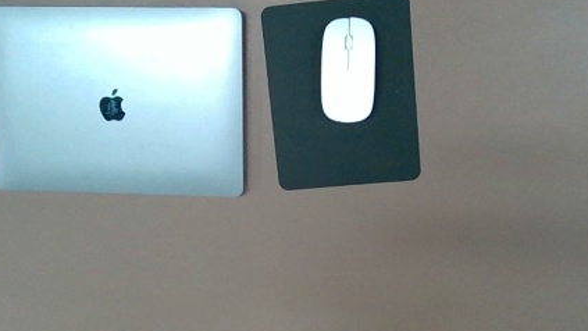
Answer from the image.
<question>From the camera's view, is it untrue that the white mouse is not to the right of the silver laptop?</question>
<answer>Yes.</answer>
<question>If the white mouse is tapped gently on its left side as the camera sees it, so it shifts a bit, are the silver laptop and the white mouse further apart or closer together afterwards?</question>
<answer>Further apart.</answer>
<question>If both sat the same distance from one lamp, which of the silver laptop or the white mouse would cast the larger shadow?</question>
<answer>The silver laptop.</answer>
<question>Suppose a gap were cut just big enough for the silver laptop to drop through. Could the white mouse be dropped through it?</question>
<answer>Yes.</answer>
